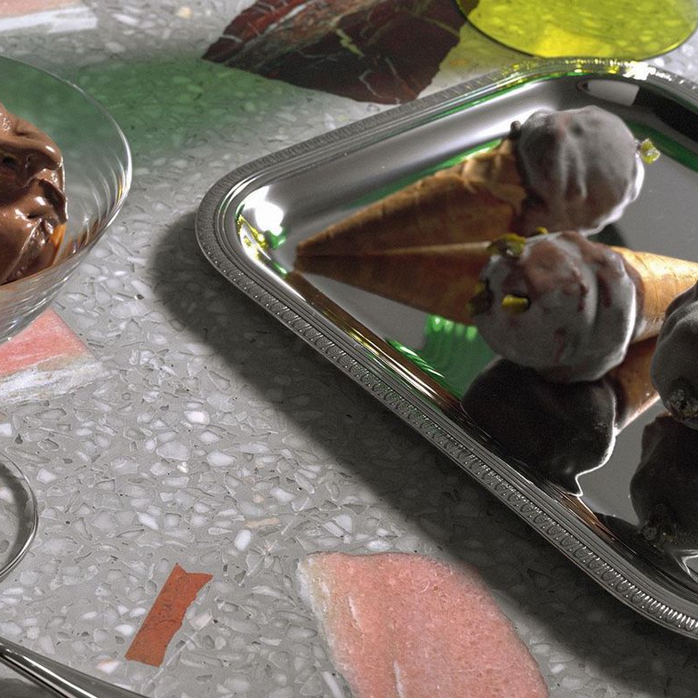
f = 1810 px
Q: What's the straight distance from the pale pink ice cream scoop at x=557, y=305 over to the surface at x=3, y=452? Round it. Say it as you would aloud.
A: fourteen centimetres
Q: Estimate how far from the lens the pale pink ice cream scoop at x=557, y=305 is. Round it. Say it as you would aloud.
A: forty-five centimetres
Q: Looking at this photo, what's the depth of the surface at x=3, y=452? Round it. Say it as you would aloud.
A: forty-six centimetres
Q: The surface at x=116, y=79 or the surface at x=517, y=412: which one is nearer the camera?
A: the surface at x=517, y=412
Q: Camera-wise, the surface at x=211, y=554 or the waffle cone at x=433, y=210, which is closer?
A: the surface at x=211, y=554
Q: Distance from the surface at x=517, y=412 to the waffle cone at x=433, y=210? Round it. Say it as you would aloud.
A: eight centimetres
